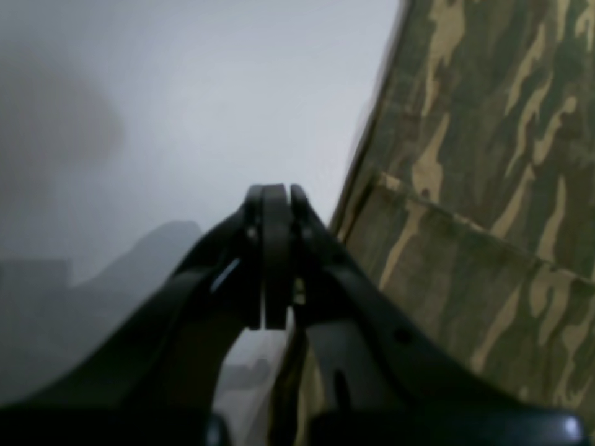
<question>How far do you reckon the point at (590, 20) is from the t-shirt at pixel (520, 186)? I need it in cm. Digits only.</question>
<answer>11.6</answer>
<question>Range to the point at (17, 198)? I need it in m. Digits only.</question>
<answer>0.166</answer>
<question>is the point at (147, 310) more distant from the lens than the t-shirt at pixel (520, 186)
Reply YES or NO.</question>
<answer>NO.</answer>
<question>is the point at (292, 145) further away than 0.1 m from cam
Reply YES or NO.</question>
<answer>YES.</answer>
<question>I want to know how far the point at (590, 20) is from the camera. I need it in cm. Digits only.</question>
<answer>21.8</answer>
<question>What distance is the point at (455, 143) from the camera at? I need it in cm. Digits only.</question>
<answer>20.2</answer>
